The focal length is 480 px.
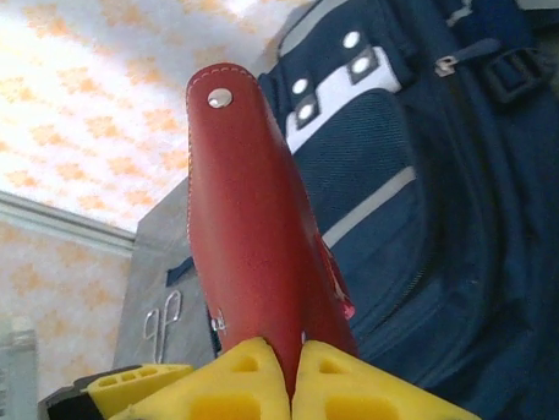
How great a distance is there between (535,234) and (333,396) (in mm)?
197

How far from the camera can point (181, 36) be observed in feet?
1.92

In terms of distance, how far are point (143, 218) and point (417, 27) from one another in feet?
2.35

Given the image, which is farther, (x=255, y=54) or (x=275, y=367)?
(x=255, y=54)

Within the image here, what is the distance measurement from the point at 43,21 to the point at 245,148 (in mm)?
564

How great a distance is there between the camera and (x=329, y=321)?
4.15 inches

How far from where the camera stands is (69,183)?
2.806 ft

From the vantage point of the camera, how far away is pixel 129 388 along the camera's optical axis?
285 mm

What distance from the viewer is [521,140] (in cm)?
26.2

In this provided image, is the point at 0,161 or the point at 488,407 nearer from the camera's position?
the point at 488,407

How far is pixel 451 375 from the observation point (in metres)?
0.23

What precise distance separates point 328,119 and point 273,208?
0.810 ft

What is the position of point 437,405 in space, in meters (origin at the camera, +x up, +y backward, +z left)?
(-0.028, -0.068, -0.022)

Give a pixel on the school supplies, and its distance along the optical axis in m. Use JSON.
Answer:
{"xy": [255, 229], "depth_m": 0.110}

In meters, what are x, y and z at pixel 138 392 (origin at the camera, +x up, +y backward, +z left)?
(-0.107, -0.287, 0.082)

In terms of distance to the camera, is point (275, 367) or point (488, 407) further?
point (488, 407)

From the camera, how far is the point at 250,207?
0.371ft

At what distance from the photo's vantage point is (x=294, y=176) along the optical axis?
12.1cm
